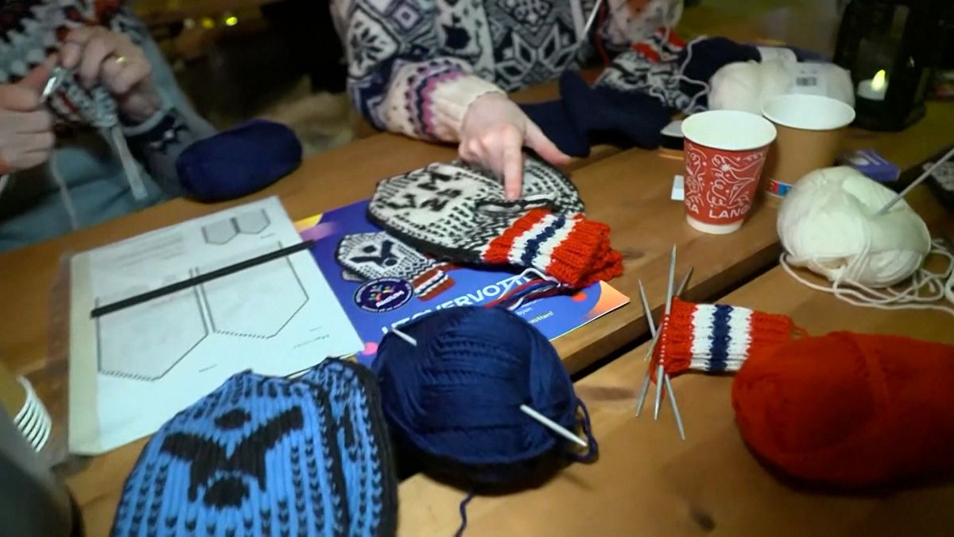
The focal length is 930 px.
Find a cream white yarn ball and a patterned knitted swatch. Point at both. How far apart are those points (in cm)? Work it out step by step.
Cream white yarn ball: pixel (773, 83), depth ~ 91.3 cm
Patterned knitted swatch: pixel (498, 221), depth ~ 83.5 cm
Offset across the image ~ 30.6 cm
Depth offset = 91.3 - 83.5 = 7.8 cm
Distance = sqrt(offset across the image**2 + depth offset**2) = sqrt(30.6**2 + 7.8**2) = 31.6 cm
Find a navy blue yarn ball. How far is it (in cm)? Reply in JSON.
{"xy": [475, 393], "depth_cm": 60.7}
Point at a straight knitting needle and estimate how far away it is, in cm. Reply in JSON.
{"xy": [668, 309], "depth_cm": 73.0}
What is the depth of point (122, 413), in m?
0.700
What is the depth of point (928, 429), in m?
0.601
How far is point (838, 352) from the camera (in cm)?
62.7
